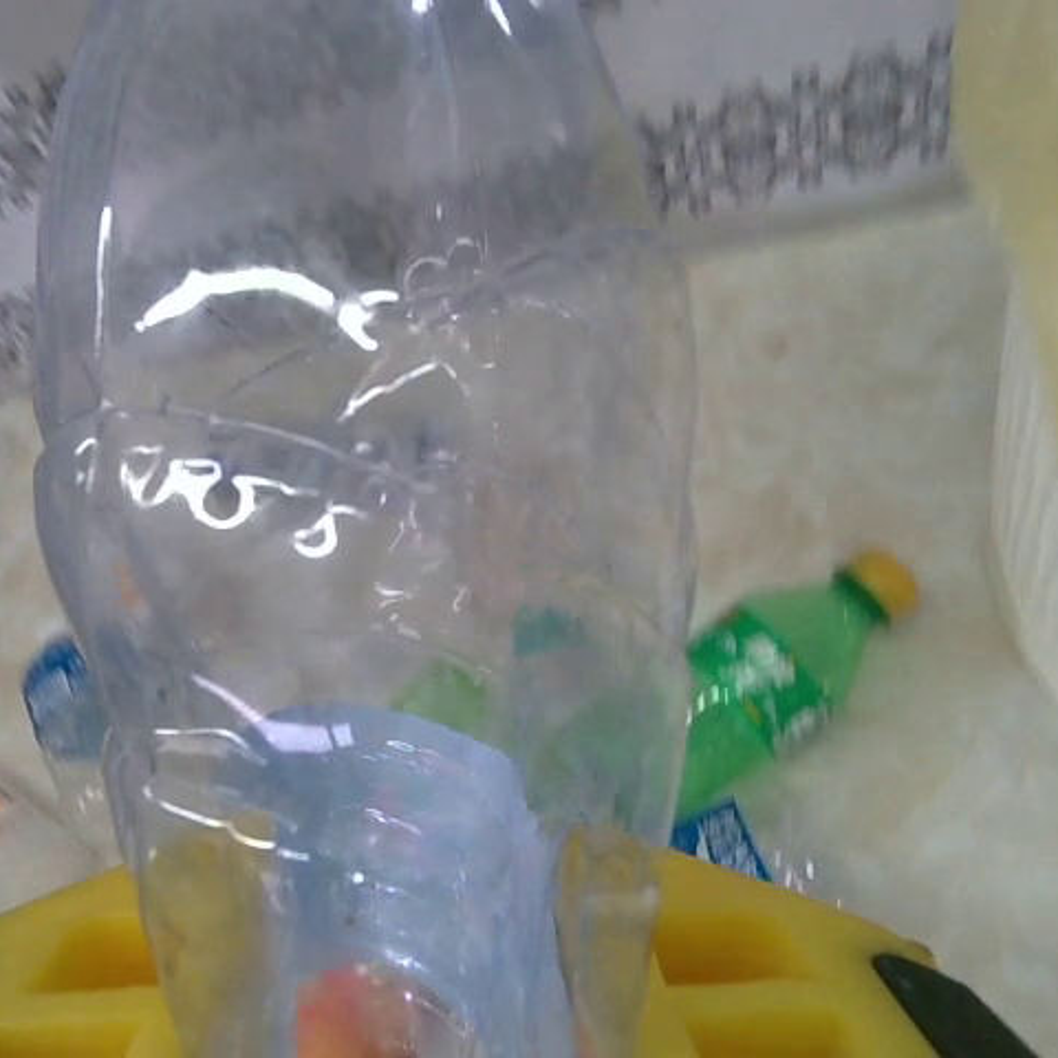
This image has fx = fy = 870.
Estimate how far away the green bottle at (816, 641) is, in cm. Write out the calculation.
Physical size ≈ 11.3 cm
Edges: (691, 725), (911, 579)
Size in pixels = √((911 - 691)² + (725 - 579)²) = 264 px
Distance from the camera = focal length × physical size / size in pixels = 870 × 11.3 / 264 = 37.2 cm
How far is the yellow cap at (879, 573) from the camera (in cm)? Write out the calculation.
Physical size ≈ 3.0 cm
Edges: (861, 554), (913, 608)
Size in pixels = √((913 - 861)² + (608 - 554)²) = 75 px
Distance from the camera = focal length × physical size / size in pixels = 870 × 3.0 / 75 = 34.8 cm
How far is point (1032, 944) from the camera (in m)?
0.32
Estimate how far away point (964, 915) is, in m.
0.33
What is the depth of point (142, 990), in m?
0.06
